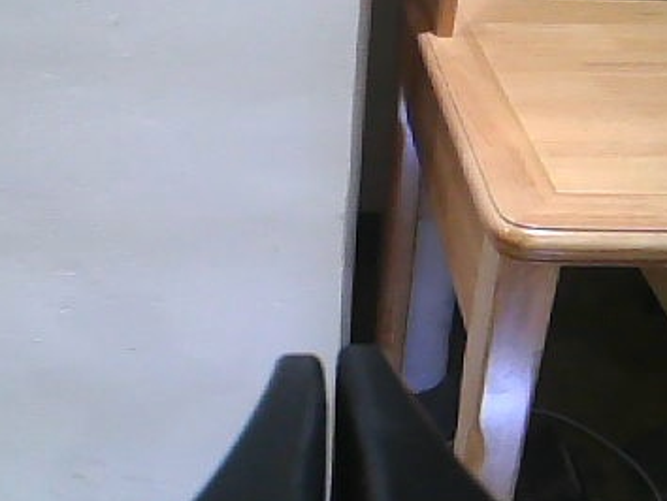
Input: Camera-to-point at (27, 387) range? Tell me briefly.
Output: The camera is 952 millimetres from the point at (27, 387).
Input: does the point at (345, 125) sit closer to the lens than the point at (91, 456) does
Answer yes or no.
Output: Yes
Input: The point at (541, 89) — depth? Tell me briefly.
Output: Roughly 693 millimetres from the viewpoint.
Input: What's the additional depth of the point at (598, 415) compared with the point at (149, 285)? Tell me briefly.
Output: Approximately 574 millimetres.
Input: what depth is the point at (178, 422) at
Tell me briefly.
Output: Estimated at 989 millimetres.
